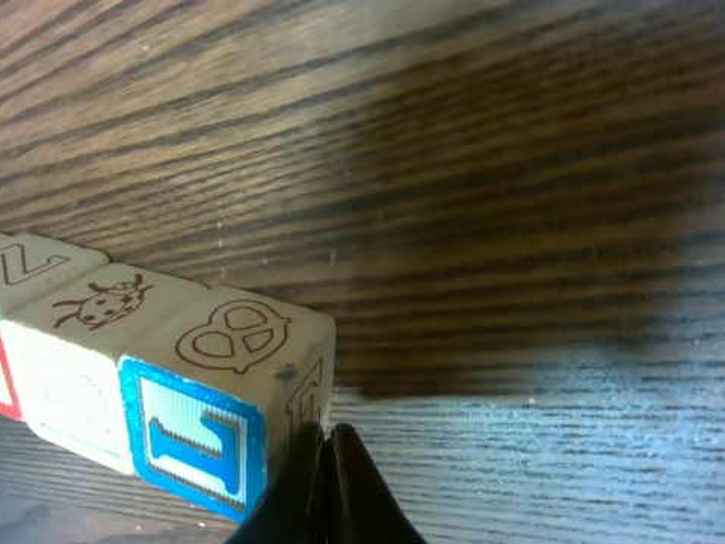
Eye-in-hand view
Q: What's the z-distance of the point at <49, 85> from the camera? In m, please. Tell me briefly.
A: Approximately 0.101 m.
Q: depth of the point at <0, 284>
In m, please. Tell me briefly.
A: Roughly 0.099 m.
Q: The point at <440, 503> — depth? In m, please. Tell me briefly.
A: 0.110 m, roughly.
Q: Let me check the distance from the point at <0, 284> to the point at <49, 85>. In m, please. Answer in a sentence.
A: The distance is about 0.045 m.
